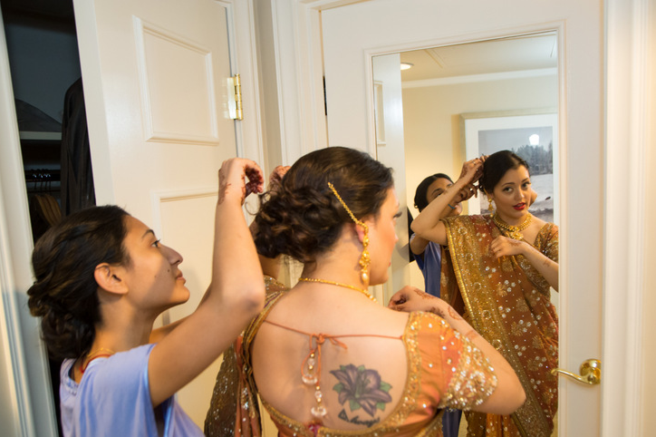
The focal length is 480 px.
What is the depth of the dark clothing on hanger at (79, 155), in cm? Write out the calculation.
Edge pixels: (73, 83), (79, 210)
Actual size ≈ 35.0 cm
Apparent size = √((79 − 73)² + (210 − 83)²) = 127 px
Depth = focal length × actual size ÷ apparent size = 480 × 35.0 ÷ 127 = 132.3 cm
